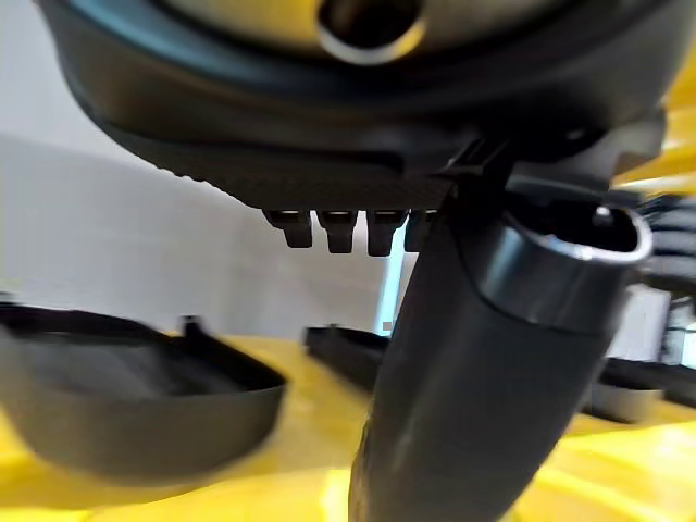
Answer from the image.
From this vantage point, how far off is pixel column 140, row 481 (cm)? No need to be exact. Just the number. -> 15
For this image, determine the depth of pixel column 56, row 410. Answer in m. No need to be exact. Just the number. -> 0.15
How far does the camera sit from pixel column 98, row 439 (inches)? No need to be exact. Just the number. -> 6
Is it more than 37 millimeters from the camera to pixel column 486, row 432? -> Yes.
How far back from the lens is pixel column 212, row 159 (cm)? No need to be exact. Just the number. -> 6
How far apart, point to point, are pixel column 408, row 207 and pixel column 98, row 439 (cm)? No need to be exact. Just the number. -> 17
